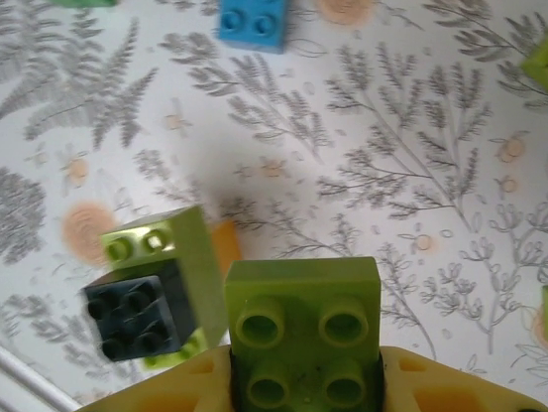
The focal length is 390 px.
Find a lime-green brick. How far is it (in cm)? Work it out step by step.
Pixel: (304, 317)
Opposite edges: (233, 359), (378, 357)
Span in pixels = √((378 - 233)² + (359 - 357)²) = 145 px
Actual span ≈ 3.1 cm
Distance = focal length · actual span / span in pixels = 390 · 3.1 / 145 = 8.3 cm
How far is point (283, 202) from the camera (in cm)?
22.5
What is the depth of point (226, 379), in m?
0.076
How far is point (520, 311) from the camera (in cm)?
22.3
